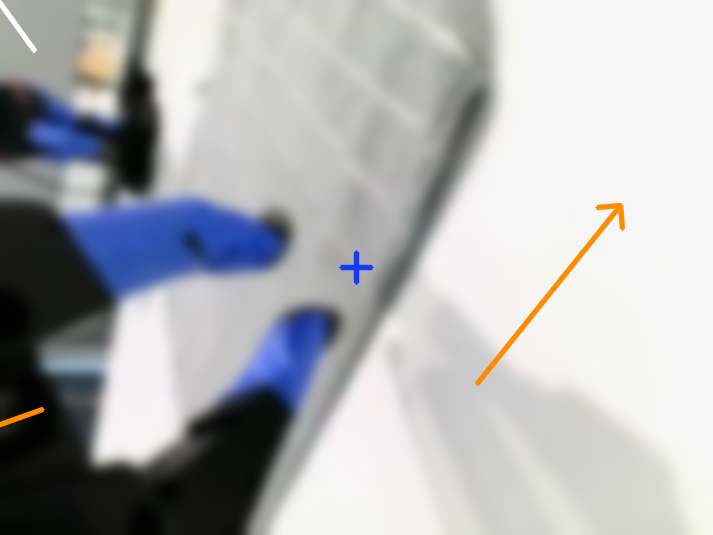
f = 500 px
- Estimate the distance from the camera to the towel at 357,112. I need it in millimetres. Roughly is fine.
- About 180 mm.
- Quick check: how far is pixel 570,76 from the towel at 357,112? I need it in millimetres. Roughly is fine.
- Estimated: 85 mm.
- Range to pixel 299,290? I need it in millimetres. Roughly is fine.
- I'd say 208 mm.
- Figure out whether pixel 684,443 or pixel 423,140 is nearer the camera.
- Pixel 684,443.
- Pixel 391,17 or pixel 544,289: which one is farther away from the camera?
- It would be pixel 391,17.
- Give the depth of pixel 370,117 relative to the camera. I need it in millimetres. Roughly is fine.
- I'd say 171 mm.
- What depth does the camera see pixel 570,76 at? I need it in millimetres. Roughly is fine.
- 111 mm from the camera.
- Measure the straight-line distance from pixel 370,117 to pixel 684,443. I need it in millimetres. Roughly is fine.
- Just about 129 mm.
